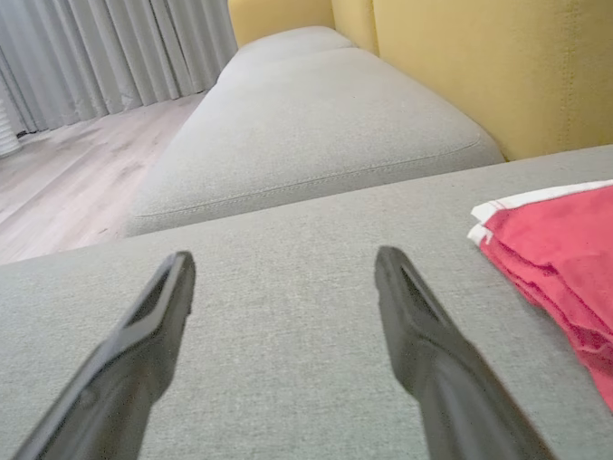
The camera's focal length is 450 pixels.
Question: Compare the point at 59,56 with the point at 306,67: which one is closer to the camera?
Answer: the point at 306,67

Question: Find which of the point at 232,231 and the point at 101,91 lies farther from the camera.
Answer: the point at 101,91

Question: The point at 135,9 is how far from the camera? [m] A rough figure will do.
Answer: 3.2m

